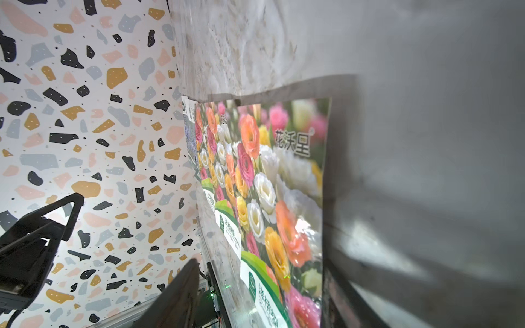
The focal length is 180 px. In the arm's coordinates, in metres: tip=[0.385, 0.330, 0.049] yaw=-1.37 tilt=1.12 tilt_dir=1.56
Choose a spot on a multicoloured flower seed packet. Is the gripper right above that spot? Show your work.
Multicoloured flower seed packet: at (261, 147)
Where the gripper would land: (293, 254)
Gap right in the image ≈ -0.036 m
Gap up in the image ≈ 0.051 m
Image right, in the arm's axes = (cos(yaw), sin(yaw)) = (cos(-1.37), sin(-1.37)) = (0.199, -0.980)
Image up, in the arm's axes = (-sin(yaw), cos(yaw)) = (0.980, 0.199)
Move = gap right × image right + gap up × image up = -0.036 × (0.199, -0.980) + 0.051 × (0.980, 0.199) = (0.043, 0.045) m
New position = tip + move = (0.385, 0.330) + (0.043, 0.045) = (0.428, 0.375) m
Distance to move = √(0.043² + 0.045²) = 0.062 m
Lined up (within 0.02 m)? 0.062 ≥ 0.02, so no
